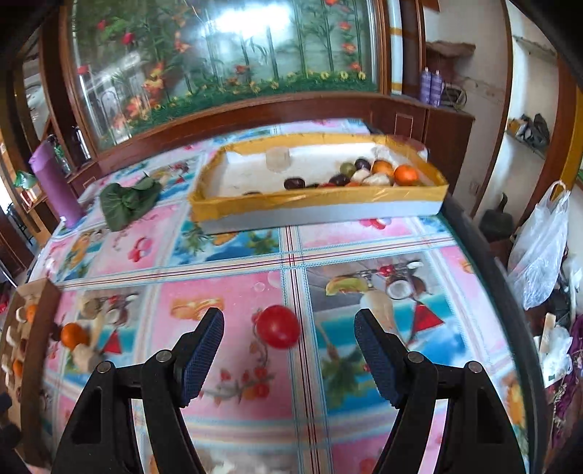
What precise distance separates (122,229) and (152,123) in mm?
1084

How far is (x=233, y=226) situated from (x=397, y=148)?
0.28m

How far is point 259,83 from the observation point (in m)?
0.93

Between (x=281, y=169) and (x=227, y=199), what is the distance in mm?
153

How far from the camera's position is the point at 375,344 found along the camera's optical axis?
83 mm

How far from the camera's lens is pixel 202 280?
0.675 feet

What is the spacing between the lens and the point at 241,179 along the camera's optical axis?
0.32 metres

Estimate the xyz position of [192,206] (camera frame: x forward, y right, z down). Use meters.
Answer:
(0.213, -0.098, -0.046)

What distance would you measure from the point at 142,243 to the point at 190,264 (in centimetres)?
10.2

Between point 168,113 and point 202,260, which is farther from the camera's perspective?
point 168,113

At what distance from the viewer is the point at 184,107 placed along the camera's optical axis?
0.95m

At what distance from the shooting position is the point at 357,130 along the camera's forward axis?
38.4cm

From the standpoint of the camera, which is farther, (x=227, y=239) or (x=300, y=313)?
(x=227, y=239)

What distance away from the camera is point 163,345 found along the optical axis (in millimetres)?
162

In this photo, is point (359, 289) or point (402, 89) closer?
point (359, 289)

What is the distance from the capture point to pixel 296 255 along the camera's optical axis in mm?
216

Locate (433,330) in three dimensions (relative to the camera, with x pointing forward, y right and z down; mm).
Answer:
(147, 119, 65)

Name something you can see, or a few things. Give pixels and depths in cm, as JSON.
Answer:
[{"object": "tomato", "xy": [277, 327], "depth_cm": 14.5}]
